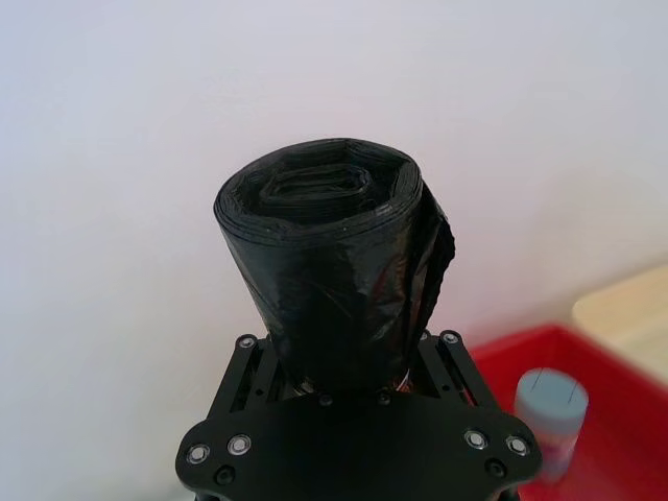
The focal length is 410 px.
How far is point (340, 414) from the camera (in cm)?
11.2
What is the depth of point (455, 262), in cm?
39.1
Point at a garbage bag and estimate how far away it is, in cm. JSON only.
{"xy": [335, 229], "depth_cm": 7.9}
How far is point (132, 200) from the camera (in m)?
0.25
